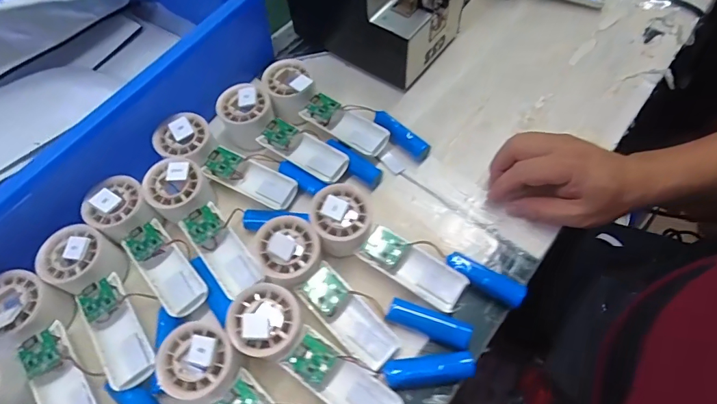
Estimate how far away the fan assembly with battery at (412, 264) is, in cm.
38.1
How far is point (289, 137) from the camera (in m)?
0.429
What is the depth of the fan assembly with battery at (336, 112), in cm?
46.9
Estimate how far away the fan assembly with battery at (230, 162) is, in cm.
45.2
